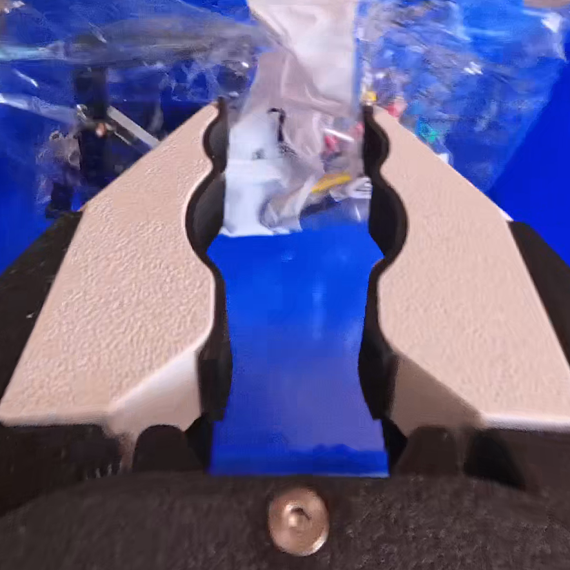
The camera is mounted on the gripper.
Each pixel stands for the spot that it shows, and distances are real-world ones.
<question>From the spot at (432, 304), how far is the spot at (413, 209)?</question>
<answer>0.023 m.</answer>
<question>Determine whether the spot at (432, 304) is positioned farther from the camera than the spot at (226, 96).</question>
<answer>No.</answer>
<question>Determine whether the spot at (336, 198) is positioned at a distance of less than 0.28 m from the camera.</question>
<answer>Yes.</answer>
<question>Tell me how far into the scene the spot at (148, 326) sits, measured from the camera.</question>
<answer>0.077 m.</answer>
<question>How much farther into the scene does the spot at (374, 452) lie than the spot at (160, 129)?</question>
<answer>0.055 m.</answer>
